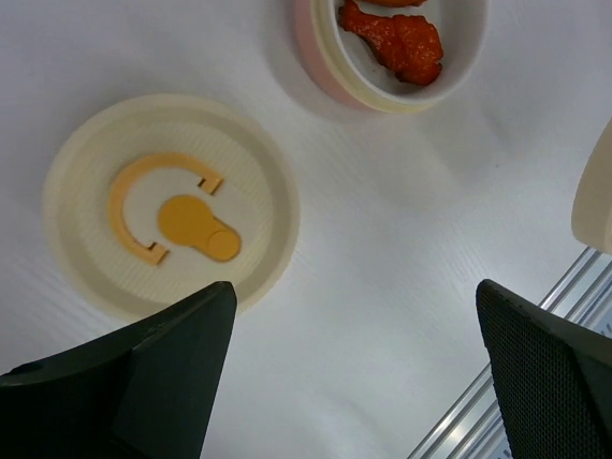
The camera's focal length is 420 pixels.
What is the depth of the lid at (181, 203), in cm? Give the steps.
Real span ≈ 11.3 cm
Opposite edges: (45, 216), (297, 193)
Span in pixels = √((297 - 45)² + (216 - 193)²) = 253 px
Depth = focal length × real span / span in pixels = 420 × 11.3 / 253 = 18.8 cm
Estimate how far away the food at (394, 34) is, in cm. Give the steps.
Real span ≈ 3.2 cm
Opposite edges: (376, 57), (410, 16)
Span in pixels = √((410 - 376)² + (57 - 16)²) = 53 px
Depth = focal length × real span / span in pixels = 420 × 3.2 / 53 = 25.4 cm
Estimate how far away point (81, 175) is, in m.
0.183
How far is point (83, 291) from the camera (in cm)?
19.2
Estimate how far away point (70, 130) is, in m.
0.227
